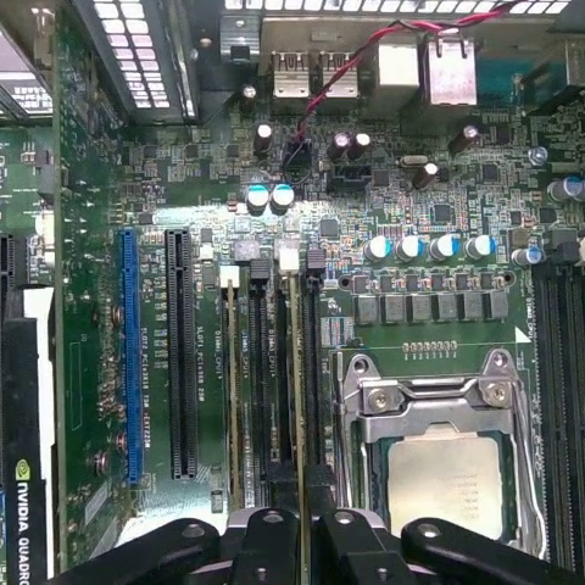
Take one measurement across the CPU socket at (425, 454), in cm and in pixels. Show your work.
Physical size ≈ 7.4 cm
Opposite edges: (337, 456), (529, 452)
Size in the image = √((529 − 337)² + (456 − 452)²) = 192 px
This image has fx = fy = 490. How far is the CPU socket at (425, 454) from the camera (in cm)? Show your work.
Depth = focal length × physical size ÷ size in the image = 490 × 7.4 ÷ 192 = 18.9 cm
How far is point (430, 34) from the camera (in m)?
0.16
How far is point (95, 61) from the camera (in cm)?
13.9
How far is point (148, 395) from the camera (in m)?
0.18
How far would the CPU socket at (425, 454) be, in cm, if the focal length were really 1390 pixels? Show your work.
Depth = focal length × physical size ÷ size in the image = 1390 × 7.4 ÷ 192 = 53.6 cm
